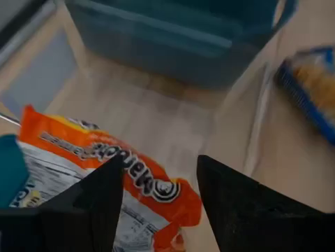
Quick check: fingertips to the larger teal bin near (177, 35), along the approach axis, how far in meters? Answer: 0.161 meters
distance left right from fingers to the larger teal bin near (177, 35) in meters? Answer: Right 0.025 meters
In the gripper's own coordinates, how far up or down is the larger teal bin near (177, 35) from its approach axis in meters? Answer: Up 0.066 meters
